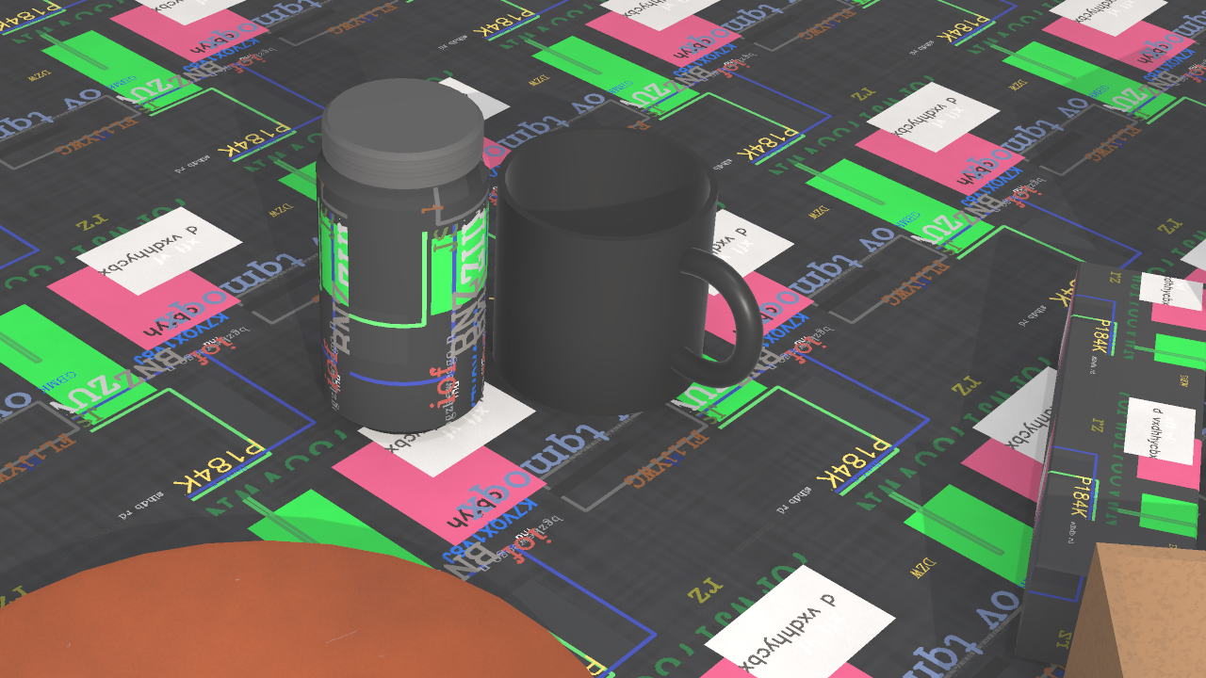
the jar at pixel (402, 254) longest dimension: 129mm
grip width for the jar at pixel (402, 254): 59mm
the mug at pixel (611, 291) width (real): 93mm
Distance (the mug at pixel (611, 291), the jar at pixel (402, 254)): 81mm
